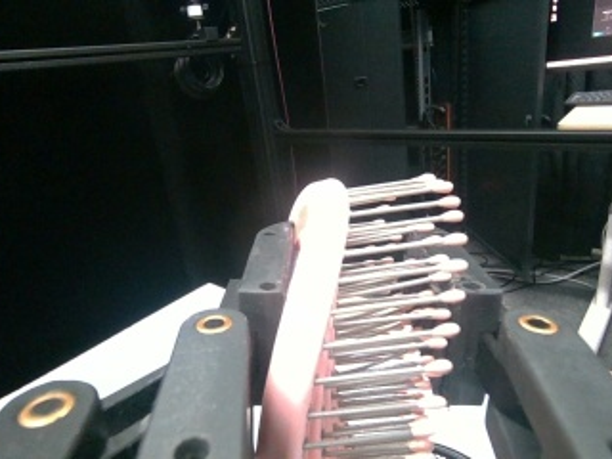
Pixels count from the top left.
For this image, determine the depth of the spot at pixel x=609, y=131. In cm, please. 81.9 centimetres
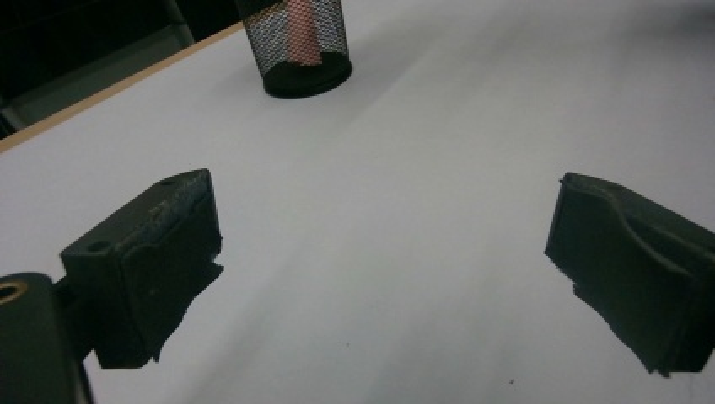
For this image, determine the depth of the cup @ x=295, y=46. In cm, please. 29.5 centimetres
